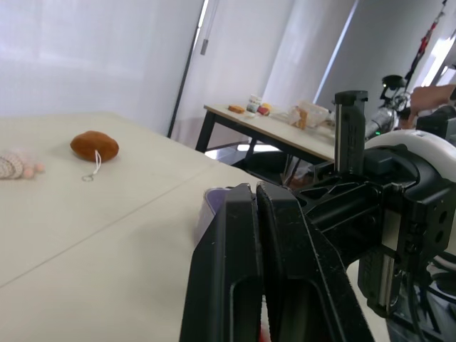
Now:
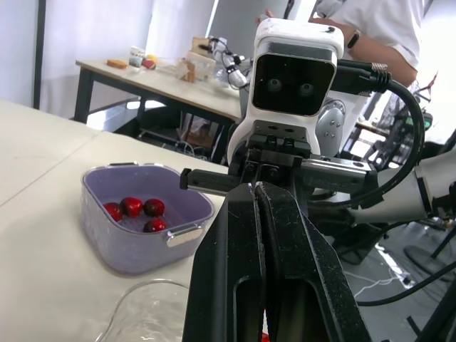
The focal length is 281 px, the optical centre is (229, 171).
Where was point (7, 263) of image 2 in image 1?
[137, 255]
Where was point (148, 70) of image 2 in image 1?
[262, 116]
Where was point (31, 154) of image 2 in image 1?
[163, 173]
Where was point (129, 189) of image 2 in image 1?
hidden
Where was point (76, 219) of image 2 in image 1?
[191, 231]
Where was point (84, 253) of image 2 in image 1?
hidden
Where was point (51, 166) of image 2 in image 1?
[177, 184]
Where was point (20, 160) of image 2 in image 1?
[155, 176]
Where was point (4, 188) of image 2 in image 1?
[142, 196]
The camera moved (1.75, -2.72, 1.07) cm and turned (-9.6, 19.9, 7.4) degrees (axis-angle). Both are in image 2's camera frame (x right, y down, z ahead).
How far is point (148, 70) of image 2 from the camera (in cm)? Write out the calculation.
In image 1: (262, 116)
Lens distortion: small
With the camera's turn undone = (262, 116) rotated by (9.6, -19.9, -7.4) degrees = (151, 65)
Disparity in y = 65 − 70 = -5 px, too small to triangulate
Depth ≈ 143.8 cm
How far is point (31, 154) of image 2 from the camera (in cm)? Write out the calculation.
In image 1: (163, 173)
Lens distortion: small
With the camera's turn undone = (163, 173) rotated by (9.6, -19.9, -7.4) degrees = (42, 139)
Disparity in y = 139 − 154 = -15 px
Pixels from centre = 139 − 171 = -32 px
Depth = (focal length × move down − pixels from centre × move ahead) / disparity = (281 × (-2.72) − (-32) × 1.07) / (-15) = (-764.32 − (-34.24)) / (-15) = -730.08 / (-15) = 48.7 cm
